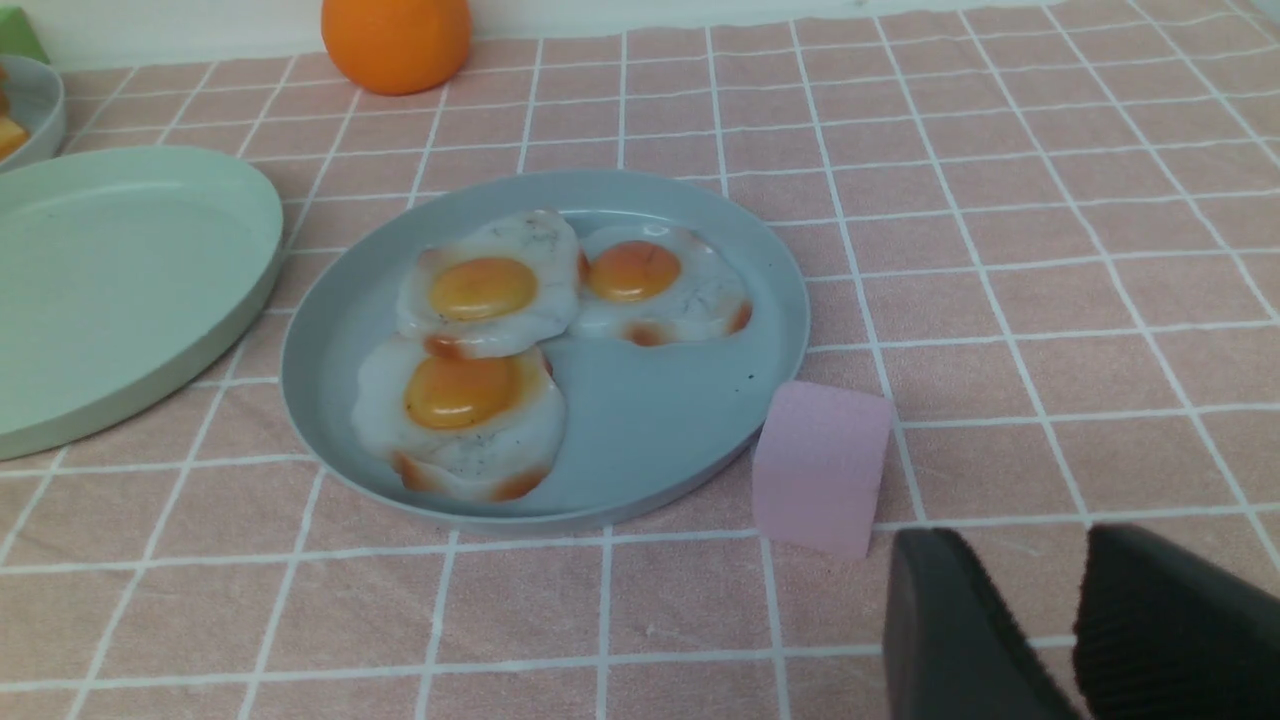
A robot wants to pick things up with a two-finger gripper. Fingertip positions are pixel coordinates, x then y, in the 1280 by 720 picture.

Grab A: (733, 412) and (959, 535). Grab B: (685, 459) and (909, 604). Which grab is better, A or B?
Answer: A

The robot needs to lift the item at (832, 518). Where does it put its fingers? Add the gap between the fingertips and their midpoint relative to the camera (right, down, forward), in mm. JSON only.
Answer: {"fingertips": [[728, 469], [916, 514]], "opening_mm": 57, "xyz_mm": [48, 35, 272]}

